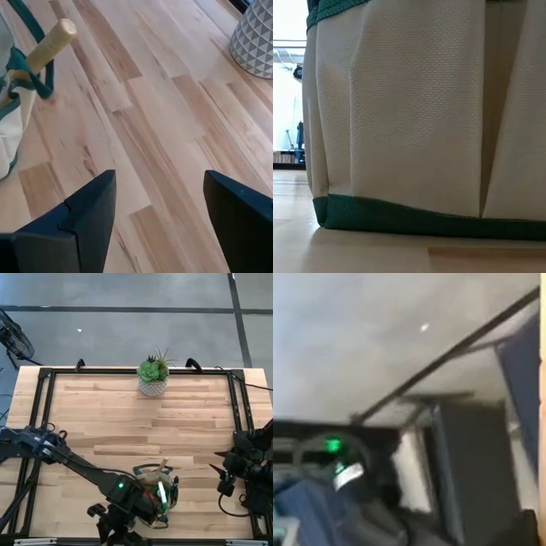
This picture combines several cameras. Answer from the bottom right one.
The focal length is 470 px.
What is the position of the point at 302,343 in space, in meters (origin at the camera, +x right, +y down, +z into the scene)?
(-0.380, -0.241, 1.954)

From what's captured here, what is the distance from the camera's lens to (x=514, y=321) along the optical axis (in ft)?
7.01

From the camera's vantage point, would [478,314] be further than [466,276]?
Yes

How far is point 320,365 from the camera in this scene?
213.1 centimetres

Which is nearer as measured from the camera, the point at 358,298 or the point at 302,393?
the point at 358,298

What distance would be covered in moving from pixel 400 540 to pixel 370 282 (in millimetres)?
1323

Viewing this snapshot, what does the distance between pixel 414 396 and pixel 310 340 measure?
829mm

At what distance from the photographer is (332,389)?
2.36 meters

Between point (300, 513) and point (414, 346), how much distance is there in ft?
4.67

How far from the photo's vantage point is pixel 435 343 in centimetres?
217.4

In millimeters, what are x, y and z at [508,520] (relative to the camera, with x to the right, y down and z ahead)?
(551, 624, 2596)

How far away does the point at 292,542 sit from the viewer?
8.190 ft

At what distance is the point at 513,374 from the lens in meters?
2.22

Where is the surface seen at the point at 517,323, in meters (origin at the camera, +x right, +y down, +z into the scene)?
(0.492, -0.397, 2.157)

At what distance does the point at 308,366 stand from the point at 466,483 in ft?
3.32

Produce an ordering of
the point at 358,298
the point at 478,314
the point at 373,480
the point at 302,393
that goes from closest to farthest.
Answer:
the point at 373,480, the point at 358,298, the point at 478,314, the point at 302,393

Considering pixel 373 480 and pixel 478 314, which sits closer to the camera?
pixel 373 480

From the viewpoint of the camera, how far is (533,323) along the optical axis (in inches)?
83.37

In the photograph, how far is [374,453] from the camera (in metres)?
0.52

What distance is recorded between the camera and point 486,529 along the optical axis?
249.5 centimetres

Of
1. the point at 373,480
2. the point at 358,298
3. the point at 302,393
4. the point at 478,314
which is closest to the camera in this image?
the point at 373,480

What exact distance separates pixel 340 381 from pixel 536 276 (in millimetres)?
1003

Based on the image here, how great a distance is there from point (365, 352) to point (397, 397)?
21.76 inches
